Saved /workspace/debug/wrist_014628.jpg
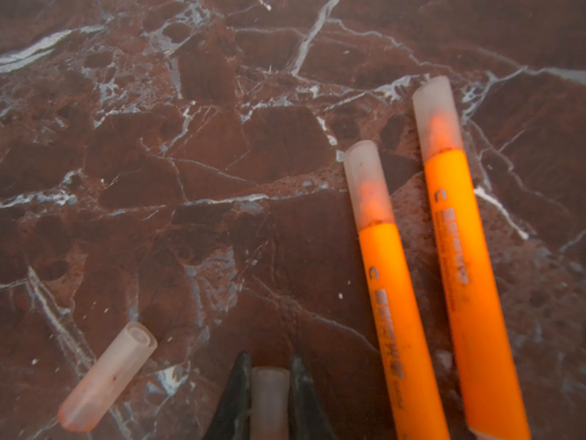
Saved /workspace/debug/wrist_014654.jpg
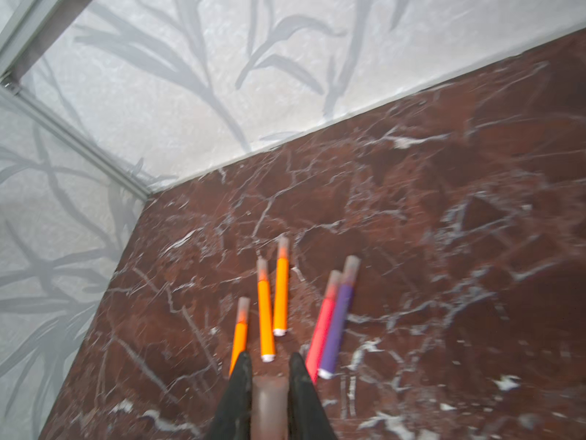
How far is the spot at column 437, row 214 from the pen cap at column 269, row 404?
~31.5 centimeters
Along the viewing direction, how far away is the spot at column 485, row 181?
~31.9 centimeters
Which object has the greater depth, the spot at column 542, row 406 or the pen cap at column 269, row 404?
The spot at column 542, row 406
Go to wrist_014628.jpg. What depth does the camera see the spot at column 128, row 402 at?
~9.4 centimeters
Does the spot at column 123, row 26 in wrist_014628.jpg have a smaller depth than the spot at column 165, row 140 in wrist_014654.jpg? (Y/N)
Y
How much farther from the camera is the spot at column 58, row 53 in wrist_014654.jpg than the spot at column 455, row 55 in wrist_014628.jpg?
29.7 centimeters
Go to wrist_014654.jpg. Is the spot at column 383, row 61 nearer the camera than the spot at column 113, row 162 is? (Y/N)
Y
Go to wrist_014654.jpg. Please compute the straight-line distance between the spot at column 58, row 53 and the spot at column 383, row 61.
~61.5 centimeters
